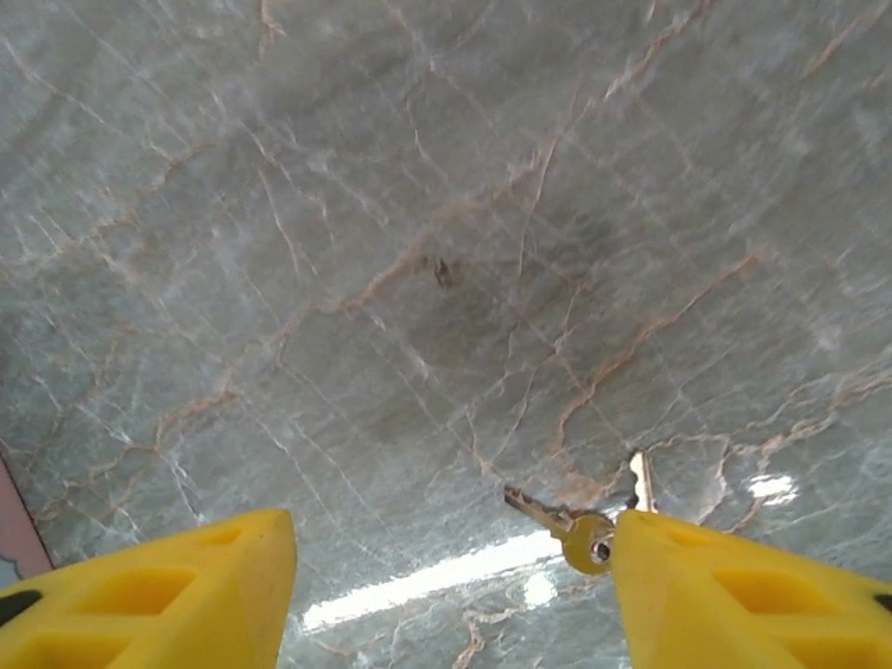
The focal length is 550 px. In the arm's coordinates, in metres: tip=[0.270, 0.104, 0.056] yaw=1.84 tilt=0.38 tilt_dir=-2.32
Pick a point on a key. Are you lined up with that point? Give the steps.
Key: at (583, 538)
Where the gripper would land: (489, 449)
Gap right in the image: about 0.023 m
Gap up in the image: about -0.021 m
Image right, in the arm's axes = (cos(yaw), sin(yaw)) = (cos(1.84), sin(1.84)) = (-0.266, 0.964)
Image up, in the arm's axes = (-sin(yaw), cos(yaw)) = (-0.964, -0.266)
Move = gap right * image right + gap up * image up = 0.023 * (-0.266, 0.964) + (-0.021) * (-0.964, -0.266) = (0.014, 0.028) m
New position = tip + move = (0.270, 0.104) + (0.014, 0.028) = (0.284, 0.132) m
Length of the move = sqrt(0.014^2 + 0.028^2) = 0.031 m
Lined up (within 0.02 m)? 0.031 >= 0.02, so no
